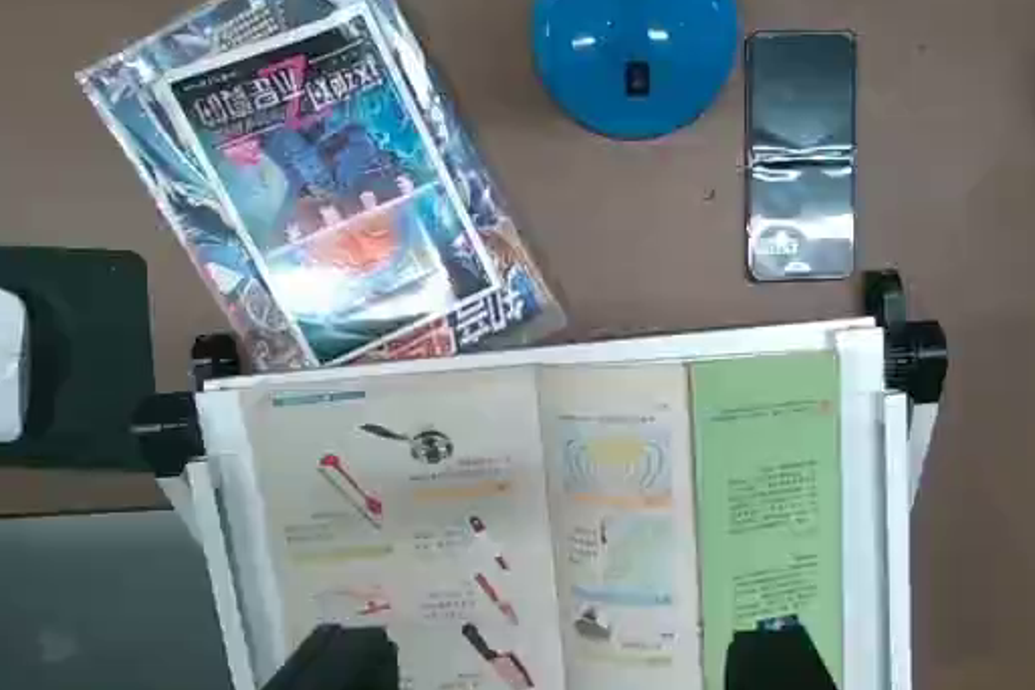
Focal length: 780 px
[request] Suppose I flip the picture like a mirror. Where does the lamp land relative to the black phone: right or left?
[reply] right
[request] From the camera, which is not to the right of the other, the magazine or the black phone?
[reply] the magazine
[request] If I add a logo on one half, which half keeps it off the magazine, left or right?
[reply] right
